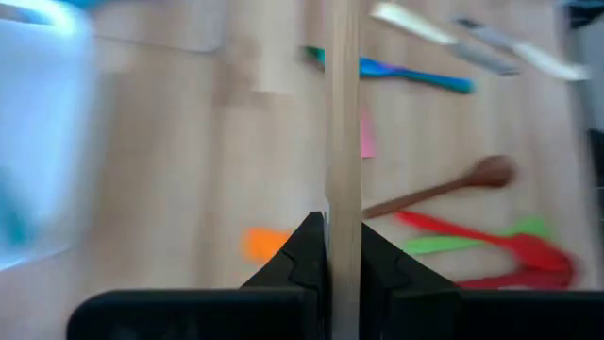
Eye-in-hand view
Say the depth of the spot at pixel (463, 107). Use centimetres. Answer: 38.9cm.
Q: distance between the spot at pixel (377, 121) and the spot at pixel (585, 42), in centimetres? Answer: 40.2cm.
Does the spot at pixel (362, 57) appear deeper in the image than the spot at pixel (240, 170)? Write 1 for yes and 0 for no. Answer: 1
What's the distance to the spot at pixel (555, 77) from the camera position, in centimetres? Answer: 43.6cm.
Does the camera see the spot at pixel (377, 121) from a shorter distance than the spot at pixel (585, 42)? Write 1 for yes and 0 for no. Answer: 1
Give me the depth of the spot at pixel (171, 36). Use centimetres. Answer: 32.3cm.
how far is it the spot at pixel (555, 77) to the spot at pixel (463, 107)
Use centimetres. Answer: 17.3cm.
